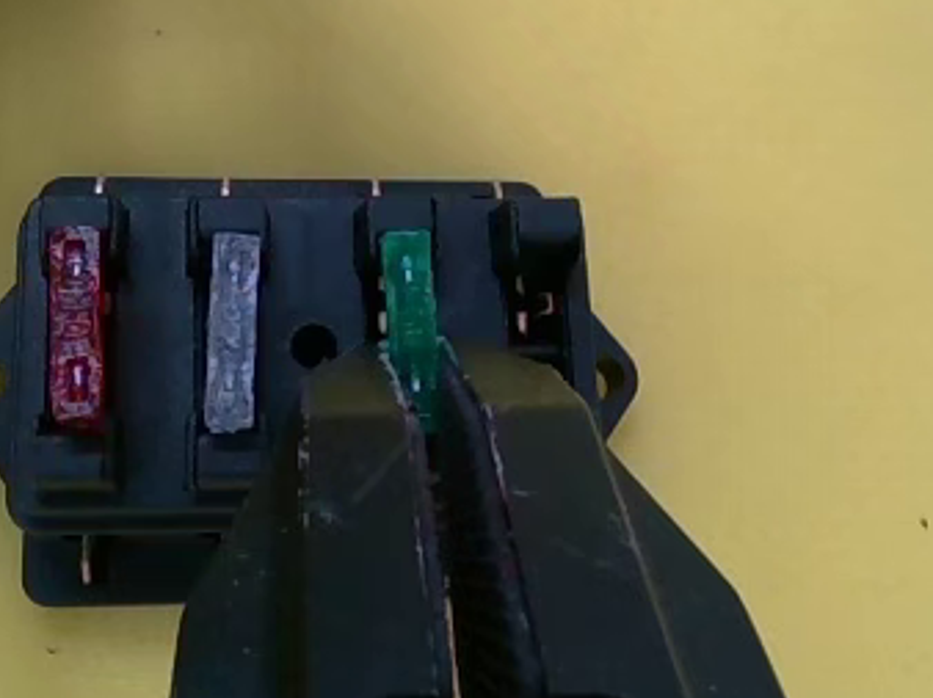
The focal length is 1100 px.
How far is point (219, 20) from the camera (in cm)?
14.8
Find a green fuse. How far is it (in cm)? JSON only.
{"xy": [404, 293], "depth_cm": 11.1}
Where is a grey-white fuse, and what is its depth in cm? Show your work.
Position in the image: (236, 332)
Edge pixels: (229, 435), (236, 233)
Size in pixels = √((236 - 229)² + (435 - 233)²) = 202 px
Physical size ≈ 2.2 cm
Distance from the camera = focal length × physical size / size in pixels = 1100 × 2.2 / 202 = 12.0 cm
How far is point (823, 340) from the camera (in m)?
0.142
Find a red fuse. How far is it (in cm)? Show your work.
Position in the image: (75, 326)
Edge pixels: (78, 227), (78, 431)
Size in pixels = 431 - 227 = 204 px
Physical size ≈ 2.2 cm
Distance from the camera = focal length × physical size / size in pixels = 1100 × 2.2 / 204 = 11.9 cm
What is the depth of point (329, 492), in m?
0.070
